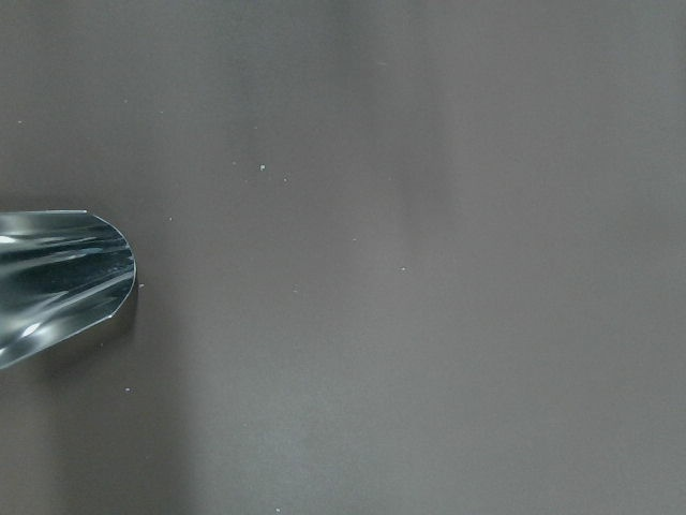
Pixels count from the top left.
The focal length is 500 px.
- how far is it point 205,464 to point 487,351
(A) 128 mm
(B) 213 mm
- B
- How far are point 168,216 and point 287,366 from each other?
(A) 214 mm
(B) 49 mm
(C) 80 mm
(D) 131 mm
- D
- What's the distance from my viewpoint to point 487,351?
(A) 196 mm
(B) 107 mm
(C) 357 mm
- C
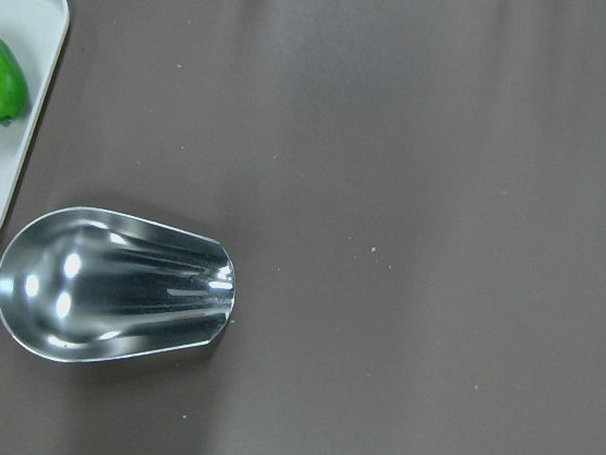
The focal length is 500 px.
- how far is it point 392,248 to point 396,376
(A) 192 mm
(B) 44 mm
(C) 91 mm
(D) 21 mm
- C
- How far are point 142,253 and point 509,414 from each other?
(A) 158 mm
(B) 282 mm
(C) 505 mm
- B
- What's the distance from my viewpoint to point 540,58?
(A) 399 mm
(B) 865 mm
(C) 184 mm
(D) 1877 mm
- A
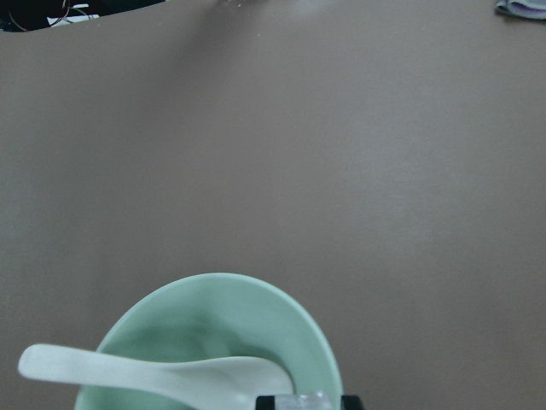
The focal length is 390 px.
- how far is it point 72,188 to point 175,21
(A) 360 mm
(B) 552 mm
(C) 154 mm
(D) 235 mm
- D
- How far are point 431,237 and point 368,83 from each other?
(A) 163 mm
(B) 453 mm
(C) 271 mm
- A
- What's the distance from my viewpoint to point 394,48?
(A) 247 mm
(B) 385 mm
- B
